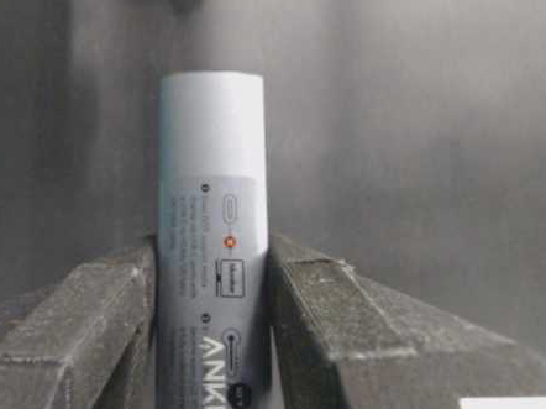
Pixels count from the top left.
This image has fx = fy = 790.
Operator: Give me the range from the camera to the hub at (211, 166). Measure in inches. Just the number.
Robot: 5.7
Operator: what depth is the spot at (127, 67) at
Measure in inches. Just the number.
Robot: 10.6
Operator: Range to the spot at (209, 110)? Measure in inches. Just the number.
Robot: 5.8
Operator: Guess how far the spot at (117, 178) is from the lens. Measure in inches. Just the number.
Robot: 10.5
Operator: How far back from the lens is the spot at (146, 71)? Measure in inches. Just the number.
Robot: 10.6
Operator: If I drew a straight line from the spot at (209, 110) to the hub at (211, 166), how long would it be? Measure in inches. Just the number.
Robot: 0.4
